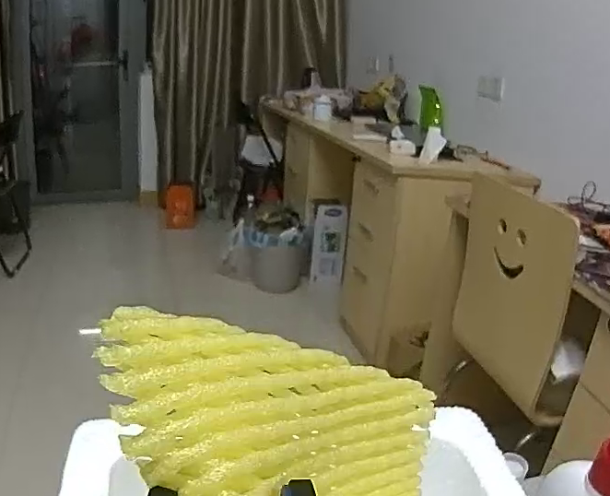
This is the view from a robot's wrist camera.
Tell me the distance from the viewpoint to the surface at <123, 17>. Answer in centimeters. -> 331.3
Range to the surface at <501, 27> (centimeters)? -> 201.9
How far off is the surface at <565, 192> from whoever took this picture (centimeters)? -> 175.0
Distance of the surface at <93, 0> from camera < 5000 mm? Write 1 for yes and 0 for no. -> 1
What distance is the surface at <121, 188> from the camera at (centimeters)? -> 368.6
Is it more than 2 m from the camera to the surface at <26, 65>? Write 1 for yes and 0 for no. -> 1
